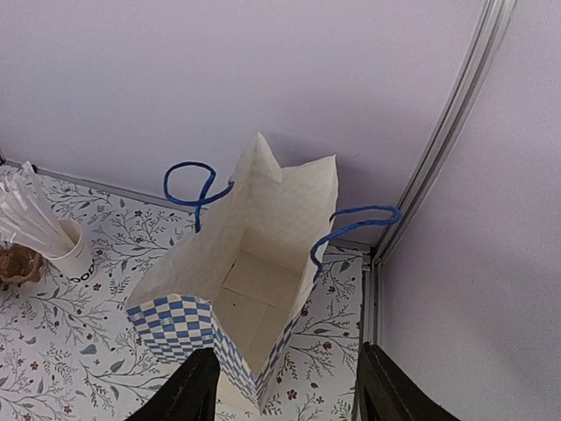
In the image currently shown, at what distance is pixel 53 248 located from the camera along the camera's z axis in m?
0.378

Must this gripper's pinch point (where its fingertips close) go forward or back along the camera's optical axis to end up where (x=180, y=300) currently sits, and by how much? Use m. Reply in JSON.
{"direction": "forward", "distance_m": 0.129}

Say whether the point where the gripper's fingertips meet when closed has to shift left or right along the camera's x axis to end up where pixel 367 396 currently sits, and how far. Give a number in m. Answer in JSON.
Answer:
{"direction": "right", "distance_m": 0.028}

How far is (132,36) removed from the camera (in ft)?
1.302

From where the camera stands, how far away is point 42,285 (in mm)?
450

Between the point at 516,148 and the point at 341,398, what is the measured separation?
43.0cm

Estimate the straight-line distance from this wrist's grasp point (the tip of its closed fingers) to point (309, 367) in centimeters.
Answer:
40.3

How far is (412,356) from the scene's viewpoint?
39.2 cm

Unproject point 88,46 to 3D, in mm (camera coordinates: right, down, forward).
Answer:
(-353, -297, 412)

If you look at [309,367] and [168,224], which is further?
[168,224]

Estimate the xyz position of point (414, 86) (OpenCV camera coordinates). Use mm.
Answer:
(195, -180, 386)

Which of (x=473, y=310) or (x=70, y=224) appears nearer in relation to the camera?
(x=473, y=310)

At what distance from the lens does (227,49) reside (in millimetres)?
400

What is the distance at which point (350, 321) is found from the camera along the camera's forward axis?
1.650 feet

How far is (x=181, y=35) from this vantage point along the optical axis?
39.0 centimetres

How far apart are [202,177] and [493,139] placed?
0.515 meters

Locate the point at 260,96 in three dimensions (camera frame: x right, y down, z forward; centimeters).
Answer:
(-3.3, -17.6, 44.9)

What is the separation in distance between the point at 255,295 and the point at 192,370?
45.5 centimetres

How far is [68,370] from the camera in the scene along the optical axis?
14.19 inches

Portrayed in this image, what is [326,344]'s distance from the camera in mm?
469

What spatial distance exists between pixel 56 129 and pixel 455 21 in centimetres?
82.8

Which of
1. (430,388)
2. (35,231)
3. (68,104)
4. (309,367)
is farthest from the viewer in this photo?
(68,104)

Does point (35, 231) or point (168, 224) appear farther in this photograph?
point (168, 224)

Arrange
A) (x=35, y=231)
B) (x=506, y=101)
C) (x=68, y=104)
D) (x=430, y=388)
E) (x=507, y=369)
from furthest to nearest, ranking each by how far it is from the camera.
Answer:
1. (x=68, y=104)
2. (x=35, y=231)
3. (x=430, y=388)
4. (x=506, y=101)
5. (x=507, y=369)

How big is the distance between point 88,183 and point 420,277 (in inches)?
30.33

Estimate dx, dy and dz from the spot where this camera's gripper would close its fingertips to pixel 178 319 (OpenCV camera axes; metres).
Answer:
(-0.092, 0.045, 0.146)

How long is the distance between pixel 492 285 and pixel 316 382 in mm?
305
